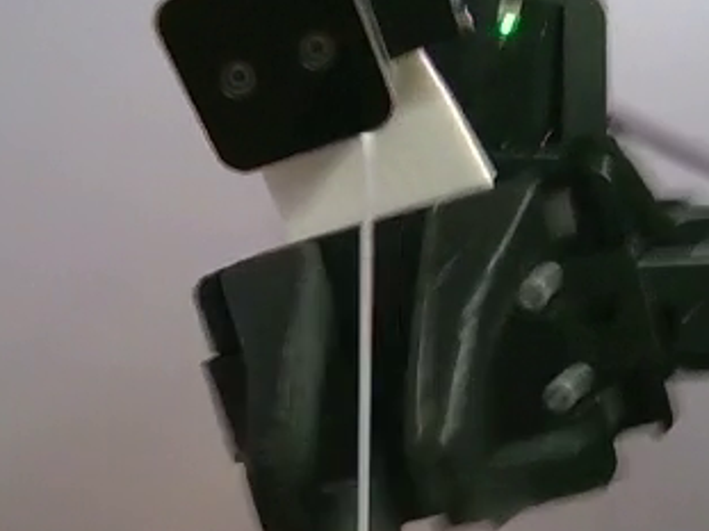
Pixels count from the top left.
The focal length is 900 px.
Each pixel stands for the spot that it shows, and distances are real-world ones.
- What's the as-the-crow-flies distance from the spot at (286,219) to the spot at (295,386)?
- 6.1 cm
- Tell me if the spot at (126,146) is nearer to the camera than 40 cm. Write 1 for yes and 0 for no.
- 0
- distance from camera to the spot at (295,386)?
- 15.4 cm
- What is the distance between the camera and the spot at (286,219)?
- 20.7 cm
